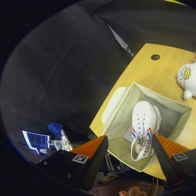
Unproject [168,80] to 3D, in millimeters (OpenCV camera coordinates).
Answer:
(320, -105, 316)

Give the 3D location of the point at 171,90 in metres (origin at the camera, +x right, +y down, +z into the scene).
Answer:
(0.315, -0.042, 0.291)

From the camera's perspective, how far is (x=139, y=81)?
1.447 ft

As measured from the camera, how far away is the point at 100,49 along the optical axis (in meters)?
0.744

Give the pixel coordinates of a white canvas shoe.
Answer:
[143, 125]

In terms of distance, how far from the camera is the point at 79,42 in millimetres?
635

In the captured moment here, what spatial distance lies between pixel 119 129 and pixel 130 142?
10.7 centimetres

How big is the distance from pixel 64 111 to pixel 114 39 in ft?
3.212

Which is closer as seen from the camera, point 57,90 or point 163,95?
point 163,95

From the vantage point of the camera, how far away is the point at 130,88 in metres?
0.257

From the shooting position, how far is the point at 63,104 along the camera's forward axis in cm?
87.0

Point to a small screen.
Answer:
(36, 141)

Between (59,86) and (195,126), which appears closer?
(195,126)

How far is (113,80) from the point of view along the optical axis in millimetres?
964

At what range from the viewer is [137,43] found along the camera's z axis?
24.68 inches

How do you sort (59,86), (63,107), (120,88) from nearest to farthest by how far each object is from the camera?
(120,88), (59,86), (63,107)

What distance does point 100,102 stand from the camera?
1.034 meters

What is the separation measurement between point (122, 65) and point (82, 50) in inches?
19.47

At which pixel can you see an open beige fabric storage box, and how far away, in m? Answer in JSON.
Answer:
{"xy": [116, 114], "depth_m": 0.272}

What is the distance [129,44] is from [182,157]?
40.57 inches
